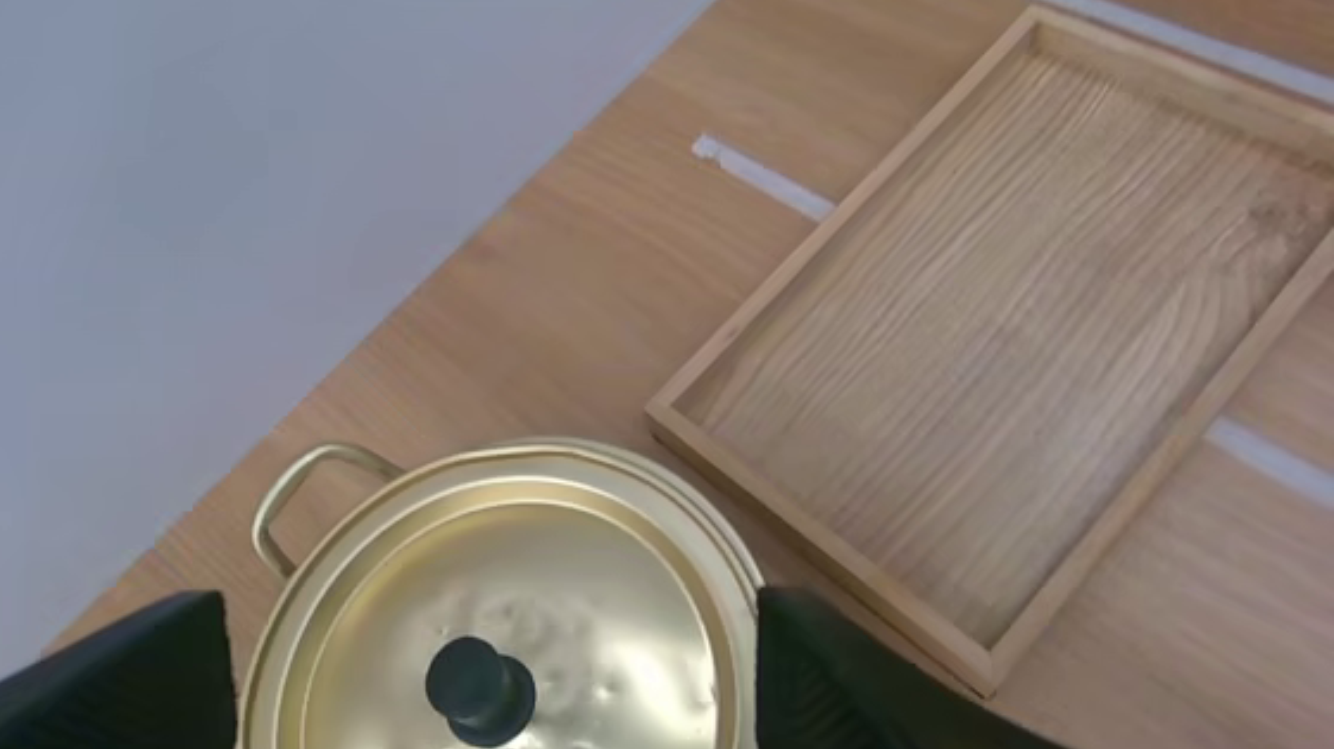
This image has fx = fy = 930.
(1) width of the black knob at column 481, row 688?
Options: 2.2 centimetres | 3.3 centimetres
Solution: 3.3 centimetres
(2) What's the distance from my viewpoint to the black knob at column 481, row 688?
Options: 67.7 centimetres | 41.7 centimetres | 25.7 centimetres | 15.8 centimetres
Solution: 25.7 centimetres
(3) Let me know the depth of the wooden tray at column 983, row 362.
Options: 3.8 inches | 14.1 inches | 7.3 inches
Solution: 14.1 inches
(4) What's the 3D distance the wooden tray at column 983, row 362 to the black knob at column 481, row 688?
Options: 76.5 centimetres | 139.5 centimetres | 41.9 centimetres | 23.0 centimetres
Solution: 23.0 centimetres
